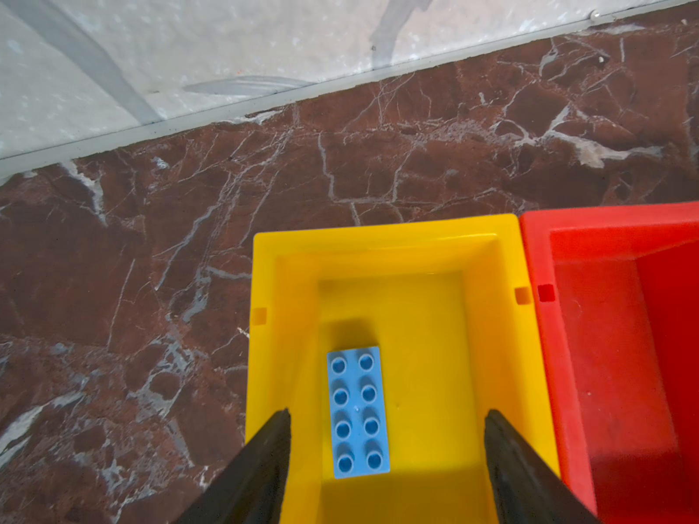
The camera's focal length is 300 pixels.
Could you tell me the width of the light blue lego in meters? No need to be exact. Digits only. 0.03
